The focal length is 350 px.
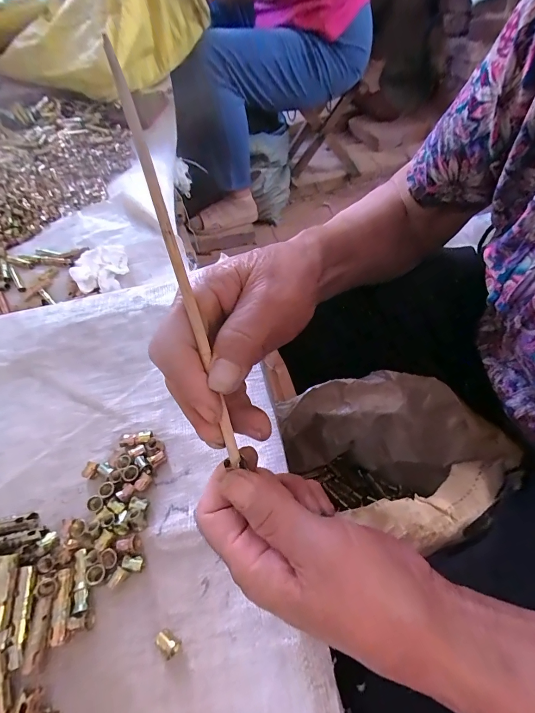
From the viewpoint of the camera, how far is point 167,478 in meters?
0.272

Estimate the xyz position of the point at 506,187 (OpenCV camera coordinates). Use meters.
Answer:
(0.171, -0.121, 0.253)

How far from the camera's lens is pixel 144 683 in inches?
8.08

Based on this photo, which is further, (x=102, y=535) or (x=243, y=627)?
(x=102, y=535)

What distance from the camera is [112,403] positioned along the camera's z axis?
0.316 m

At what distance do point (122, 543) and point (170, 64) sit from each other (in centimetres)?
129.0

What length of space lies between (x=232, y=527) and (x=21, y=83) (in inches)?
36.47

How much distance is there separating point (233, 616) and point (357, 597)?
0.118 metres

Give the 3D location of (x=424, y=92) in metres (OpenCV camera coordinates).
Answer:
(0.651, -1.098, 1.471)

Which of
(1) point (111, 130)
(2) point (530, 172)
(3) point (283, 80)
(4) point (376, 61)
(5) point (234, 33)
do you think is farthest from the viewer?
(4) point (376, 61)

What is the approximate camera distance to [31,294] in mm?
423

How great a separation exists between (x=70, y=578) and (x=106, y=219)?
16.40 inches

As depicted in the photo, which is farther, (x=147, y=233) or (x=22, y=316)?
(x=147, y=233)

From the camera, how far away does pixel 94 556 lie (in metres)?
0.237

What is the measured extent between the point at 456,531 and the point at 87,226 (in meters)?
0.537

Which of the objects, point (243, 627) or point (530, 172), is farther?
point (530, 172)

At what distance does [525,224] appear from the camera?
0.789ft

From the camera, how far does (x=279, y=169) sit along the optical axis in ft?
4.251

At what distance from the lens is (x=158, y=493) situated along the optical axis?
0.266 metres

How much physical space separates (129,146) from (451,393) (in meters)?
0.688

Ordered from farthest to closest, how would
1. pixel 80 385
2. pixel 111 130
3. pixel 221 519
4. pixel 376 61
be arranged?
pixel 376 61, pixel 111 130, pixel 80 385, pixel 221 519

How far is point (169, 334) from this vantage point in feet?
0.574

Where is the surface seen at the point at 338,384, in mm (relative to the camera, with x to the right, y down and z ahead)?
(82, 33, 409)
